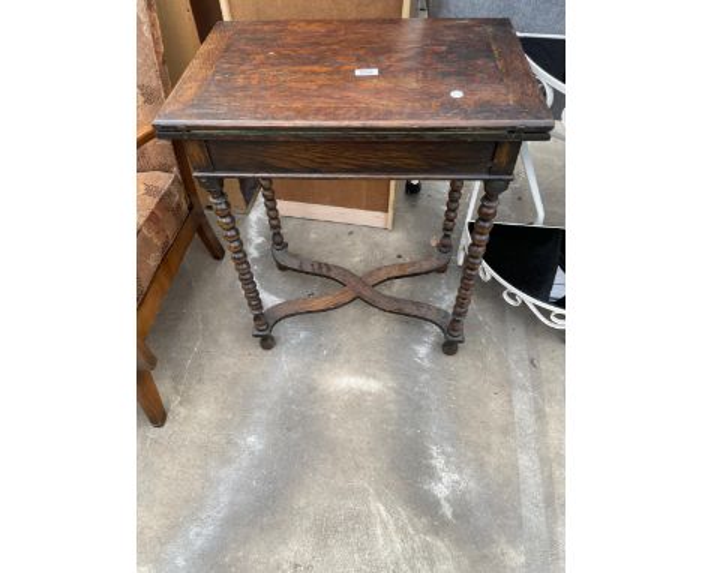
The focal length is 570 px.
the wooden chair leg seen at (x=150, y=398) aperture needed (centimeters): 4.6
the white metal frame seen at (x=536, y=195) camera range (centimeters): 142.9
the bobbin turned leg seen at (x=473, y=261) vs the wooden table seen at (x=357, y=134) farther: bobbin turned leg
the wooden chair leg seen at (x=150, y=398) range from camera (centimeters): 125.7
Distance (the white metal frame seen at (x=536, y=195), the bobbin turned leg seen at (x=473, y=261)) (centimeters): 38.0
